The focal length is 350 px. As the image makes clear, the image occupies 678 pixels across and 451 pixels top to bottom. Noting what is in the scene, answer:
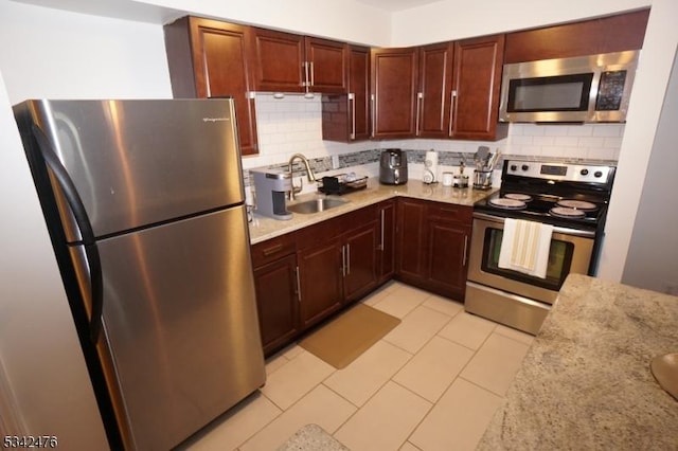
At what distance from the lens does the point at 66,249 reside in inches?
52.3

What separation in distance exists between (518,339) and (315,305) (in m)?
1.49

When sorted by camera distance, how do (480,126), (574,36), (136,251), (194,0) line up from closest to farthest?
(136,251) → (194,0) → (574,36) → (480,126)

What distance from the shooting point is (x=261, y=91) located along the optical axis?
7.31 feet

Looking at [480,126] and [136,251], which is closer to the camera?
[136,251]

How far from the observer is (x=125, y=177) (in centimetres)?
133

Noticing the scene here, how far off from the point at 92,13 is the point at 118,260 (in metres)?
1.36

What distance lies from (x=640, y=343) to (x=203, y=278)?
1637 millimetres

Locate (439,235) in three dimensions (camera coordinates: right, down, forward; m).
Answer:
(0.83, 0.08, 2.92)

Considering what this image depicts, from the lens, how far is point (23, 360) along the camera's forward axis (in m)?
1.22

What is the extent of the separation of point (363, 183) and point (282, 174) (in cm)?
108

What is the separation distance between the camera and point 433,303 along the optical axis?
3041 mm

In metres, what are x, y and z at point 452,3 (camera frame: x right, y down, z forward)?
(0.88, -1.72, 2.73)

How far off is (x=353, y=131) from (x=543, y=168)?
1554 millimetres

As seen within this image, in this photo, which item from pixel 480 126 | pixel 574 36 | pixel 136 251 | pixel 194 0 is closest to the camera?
pixel 136 251

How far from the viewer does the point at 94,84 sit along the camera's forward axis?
73.8 inches

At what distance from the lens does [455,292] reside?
298cm

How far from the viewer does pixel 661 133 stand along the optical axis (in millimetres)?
1922

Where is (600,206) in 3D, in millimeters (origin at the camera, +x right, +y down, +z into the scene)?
(1808, -128, 2434)

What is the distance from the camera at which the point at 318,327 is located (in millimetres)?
2709

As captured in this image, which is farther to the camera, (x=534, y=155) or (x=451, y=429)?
(x=534, y=155)

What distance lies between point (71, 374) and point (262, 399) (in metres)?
1.02

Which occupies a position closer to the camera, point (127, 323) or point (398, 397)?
point (127, 323)
